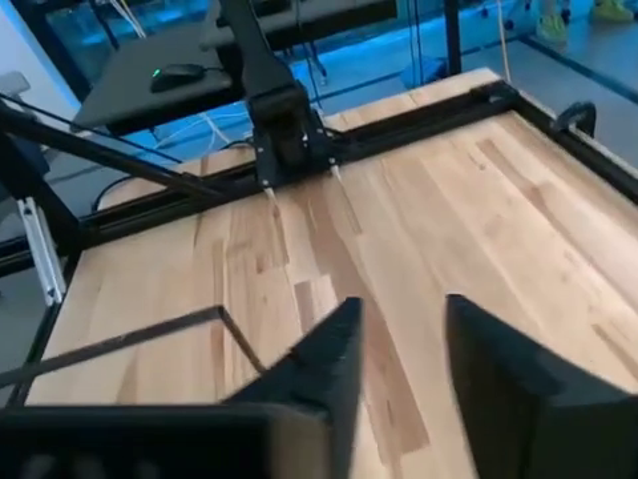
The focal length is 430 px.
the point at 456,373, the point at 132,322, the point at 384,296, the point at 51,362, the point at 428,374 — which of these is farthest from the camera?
the point at 132,322

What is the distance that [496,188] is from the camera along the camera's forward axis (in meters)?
0.552

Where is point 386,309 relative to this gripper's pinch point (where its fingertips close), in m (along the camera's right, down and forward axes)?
(0.050, 0.056, 0.351)

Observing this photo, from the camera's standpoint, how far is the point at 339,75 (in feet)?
9.929

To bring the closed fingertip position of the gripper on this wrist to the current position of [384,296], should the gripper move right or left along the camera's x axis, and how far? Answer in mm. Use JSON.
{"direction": "right", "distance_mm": 51}

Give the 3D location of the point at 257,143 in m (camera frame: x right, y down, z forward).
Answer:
(-0.103, -0.165, 0.755)

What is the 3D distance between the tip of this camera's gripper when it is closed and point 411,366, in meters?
0.318

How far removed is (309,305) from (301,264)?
7.0 cm

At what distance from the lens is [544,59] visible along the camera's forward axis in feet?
8.807

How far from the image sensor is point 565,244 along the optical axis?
0.454 m

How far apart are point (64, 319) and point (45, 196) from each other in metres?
0.181

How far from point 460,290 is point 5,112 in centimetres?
58.7

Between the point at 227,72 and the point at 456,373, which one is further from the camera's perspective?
the point at 227,72

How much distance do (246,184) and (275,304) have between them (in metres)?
0.246

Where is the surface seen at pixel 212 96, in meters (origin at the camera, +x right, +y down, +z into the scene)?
(-0.220, -0.299, 0.932)

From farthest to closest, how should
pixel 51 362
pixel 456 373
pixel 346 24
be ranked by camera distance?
pixel 346 24 → pixel 51 362 → pixel 456 373

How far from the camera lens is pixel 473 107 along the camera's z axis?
0.692 metres

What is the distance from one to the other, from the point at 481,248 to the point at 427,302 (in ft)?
0.324

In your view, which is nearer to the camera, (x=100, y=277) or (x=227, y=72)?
(x=100, y=277)

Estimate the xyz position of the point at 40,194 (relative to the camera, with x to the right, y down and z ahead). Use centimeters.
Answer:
(-38.4, -6.2, 64.1)

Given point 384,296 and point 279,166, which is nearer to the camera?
point 384,296

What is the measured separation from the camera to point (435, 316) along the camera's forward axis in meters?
0.435

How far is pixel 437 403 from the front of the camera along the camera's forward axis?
36.8 cm

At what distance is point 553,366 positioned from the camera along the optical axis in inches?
2.57

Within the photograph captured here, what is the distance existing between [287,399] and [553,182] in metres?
0.569

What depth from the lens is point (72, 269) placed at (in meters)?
0.672

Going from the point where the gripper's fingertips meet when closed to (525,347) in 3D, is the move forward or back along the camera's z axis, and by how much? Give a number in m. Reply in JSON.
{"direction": "back", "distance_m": 0.035}
